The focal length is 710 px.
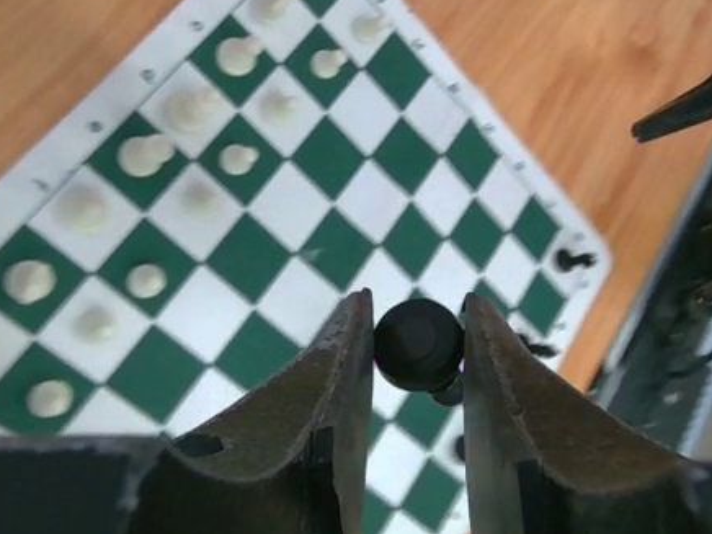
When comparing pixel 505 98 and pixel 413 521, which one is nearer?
pixel 413 521

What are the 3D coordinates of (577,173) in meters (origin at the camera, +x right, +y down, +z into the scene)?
(0.164, -0.069, 0.507)

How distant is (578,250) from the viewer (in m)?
0.51

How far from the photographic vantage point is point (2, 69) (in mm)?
327

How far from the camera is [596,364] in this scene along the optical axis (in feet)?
1.70

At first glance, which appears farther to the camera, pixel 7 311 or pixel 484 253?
pixel 484 253

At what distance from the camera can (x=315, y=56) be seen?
397 millimetres

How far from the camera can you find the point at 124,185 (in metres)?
0.35

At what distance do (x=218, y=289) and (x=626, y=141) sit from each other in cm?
34.3

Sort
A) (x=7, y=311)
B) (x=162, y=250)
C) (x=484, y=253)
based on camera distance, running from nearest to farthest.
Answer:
1. (x=7, y=311)
2. (x=162, y=250)
3. (x=484, y=253)

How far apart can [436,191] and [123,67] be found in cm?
19.5

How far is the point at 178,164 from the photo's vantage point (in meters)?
0.36

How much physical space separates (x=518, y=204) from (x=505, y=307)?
0.07 m

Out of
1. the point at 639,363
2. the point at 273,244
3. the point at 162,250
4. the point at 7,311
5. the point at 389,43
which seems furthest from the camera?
the point at 639,363

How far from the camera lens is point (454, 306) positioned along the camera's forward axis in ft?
1.48

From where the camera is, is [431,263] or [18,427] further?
[431,263]

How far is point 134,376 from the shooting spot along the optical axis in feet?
1.17

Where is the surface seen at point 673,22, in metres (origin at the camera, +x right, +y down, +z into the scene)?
(0.270, -0.208, 0.564)

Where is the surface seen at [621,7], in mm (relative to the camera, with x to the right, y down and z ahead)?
(211, -206, 531)

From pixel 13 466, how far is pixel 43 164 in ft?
1.08

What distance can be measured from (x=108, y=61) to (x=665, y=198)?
43.0 centimetres

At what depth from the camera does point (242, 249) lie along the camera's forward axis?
0.38 m

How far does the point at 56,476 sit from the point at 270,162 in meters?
0.36
